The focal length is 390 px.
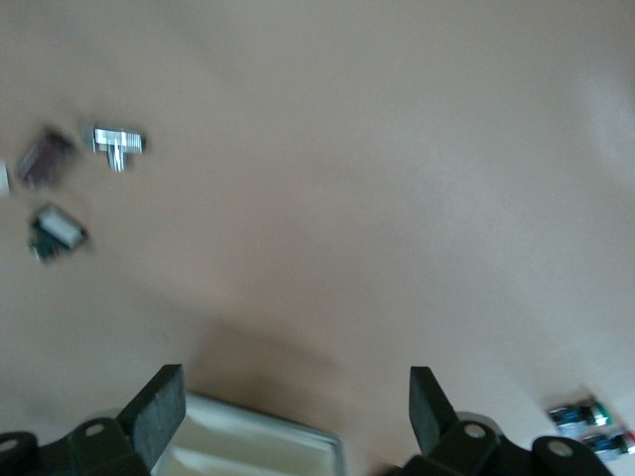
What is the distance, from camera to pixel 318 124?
40.3 cm

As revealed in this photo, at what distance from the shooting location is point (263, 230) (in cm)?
45.7

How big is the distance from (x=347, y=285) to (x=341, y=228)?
0.269ft

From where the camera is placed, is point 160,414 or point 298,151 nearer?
point 160,414

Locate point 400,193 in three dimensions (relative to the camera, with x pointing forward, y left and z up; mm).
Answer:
(443, -92, 56)

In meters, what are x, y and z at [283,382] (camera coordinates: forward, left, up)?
(0.575, 0.056, -0.210)

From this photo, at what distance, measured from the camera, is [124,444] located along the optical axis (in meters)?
0.103

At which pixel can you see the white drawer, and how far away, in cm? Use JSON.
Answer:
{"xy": [269, 451], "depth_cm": 60.2}

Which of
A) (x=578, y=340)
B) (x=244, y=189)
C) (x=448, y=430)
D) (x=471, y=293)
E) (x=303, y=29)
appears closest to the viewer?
(x=448, y=430)

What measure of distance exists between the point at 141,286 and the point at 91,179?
0.143 meters

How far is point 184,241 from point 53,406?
0.370m

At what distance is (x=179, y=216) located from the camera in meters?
0.445

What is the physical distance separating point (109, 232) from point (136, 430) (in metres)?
0.392

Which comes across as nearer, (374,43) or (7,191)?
(374,43)

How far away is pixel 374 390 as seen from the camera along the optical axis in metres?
0.591

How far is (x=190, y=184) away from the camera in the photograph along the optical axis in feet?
1.404

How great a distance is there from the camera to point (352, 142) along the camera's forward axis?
1.355 feet

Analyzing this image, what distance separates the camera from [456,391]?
60.0 cm
